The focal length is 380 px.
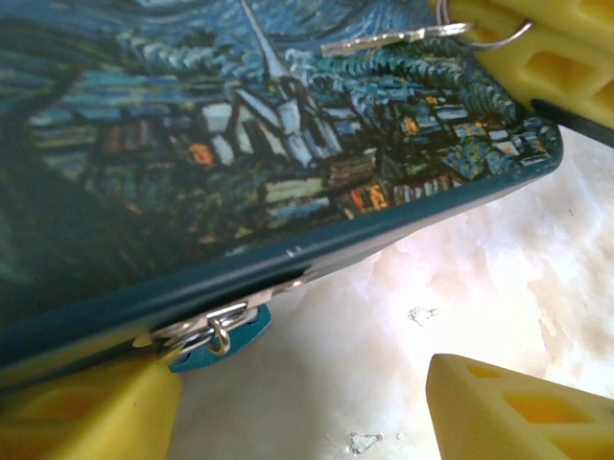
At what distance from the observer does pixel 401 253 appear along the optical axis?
0.154 metres

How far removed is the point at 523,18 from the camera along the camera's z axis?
0.061 m

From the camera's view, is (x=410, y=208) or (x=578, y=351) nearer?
(x=410, y=208)

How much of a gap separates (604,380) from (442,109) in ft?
0.641

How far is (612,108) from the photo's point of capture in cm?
7.1

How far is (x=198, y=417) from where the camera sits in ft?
0.325

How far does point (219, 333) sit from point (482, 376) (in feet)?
0.184

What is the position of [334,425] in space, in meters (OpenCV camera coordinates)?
(0.010, 0.059, 0.115)

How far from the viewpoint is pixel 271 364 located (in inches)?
4.44

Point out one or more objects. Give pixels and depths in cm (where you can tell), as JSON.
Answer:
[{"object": "key", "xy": [384, 40], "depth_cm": 6.7}, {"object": "Starry Night box", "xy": [240, 144]}, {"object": "padlock", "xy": [224, 337]}]

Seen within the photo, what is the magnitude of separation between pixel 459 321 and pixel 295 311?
0.245ft

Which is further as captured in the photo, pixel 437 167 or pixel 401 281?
pixel 401 281

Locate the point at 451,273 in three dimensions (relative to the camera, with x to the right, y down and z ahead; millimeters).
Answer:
(65, 17, 163)

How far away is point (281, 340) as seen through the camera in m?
0.117

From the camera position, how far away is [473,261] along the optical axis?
0.173 meters

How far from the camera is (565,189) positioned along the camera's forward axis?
240mm

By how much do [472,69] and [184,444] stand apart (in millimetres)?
110

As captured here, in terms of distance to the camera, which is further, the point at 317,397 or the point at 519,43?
the point at 317,397
